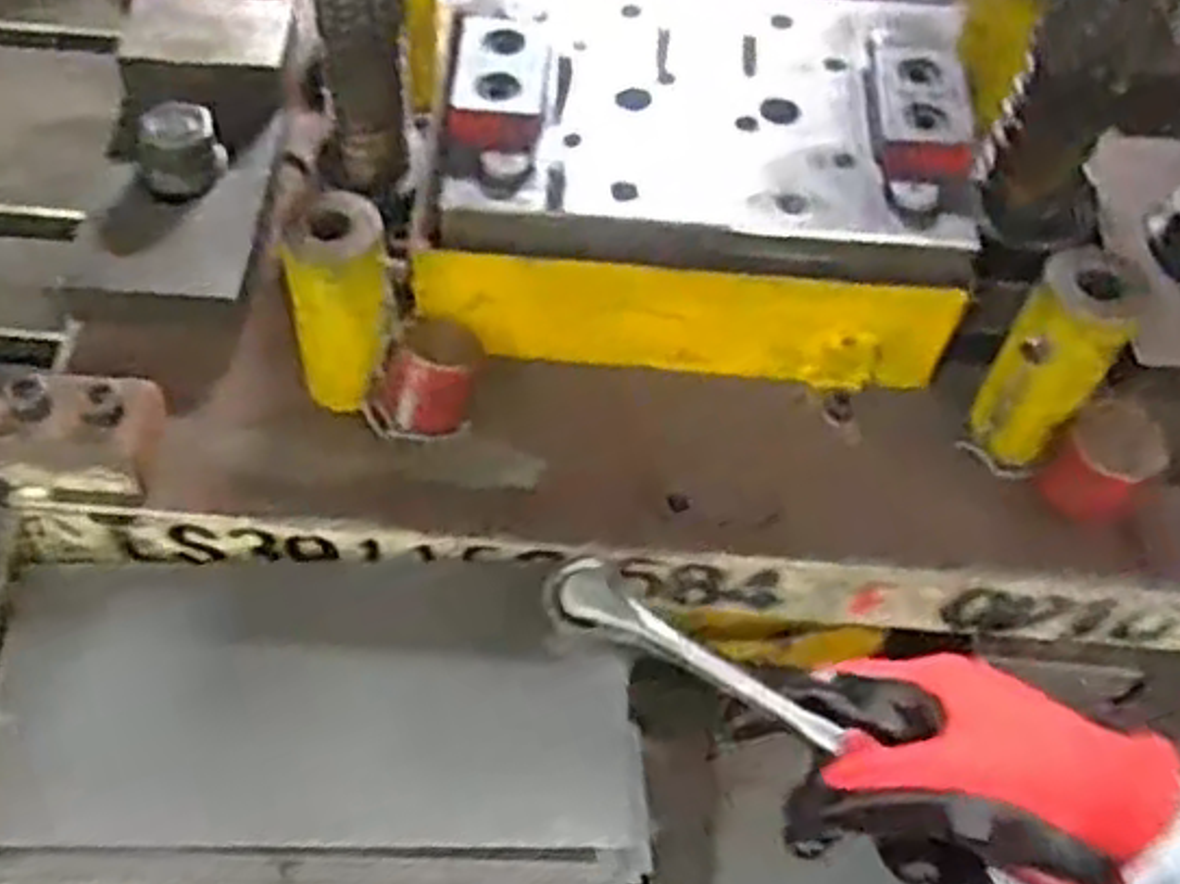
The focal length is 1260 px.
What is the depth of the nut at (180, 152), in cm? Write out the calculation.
Endpoints: (180, 101), (180, 204)
True size ≈ 4.9 cm
Apparent size = 204 - 101 = 103 px
Depth = focal length · true size / apparent size = 1260 · 4.9 / 103 = 59.9 cm
